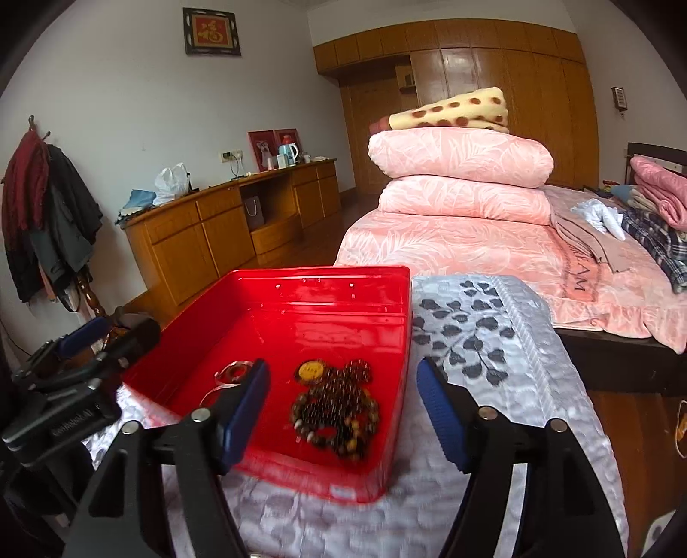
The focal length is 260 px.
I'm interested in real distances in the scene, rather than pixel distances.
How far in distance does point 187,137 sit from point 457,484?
243.2cm

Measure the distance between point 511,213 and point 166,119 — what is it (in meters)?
2.31

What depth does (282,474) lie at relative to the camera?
0.426 ft

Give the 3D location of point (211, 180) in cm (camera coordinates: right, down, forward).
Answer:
(-113.2, -95.3, 190.8)

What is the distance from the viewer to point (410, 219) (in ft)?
2.76

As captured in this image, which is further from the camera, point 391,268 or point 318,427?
point 391,268

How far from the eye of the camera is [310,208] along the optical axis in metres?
2.46

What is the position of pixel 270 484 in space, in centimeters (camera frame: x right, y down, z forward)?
(-5.5, 14.4, 15.5)

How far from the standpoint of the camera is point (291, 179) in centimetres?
216.1

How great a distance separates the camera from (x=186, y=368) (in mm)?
263

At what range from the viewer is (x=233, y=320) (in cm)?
34.9

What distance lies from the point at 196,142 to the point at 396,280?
7.434 ft

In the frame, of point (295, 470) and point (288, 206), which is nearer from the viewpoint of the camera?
point (295, 470)

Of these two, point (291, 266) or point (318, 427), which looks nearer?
point (318, 427)

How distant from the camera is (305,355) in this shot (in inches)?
11.03

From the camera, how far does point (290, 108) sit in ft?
8.39

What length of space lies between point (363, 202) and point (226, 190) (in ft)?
7.01

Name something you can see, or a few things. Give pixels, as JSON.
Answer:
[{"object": "red tray", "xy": [399, 326]}]
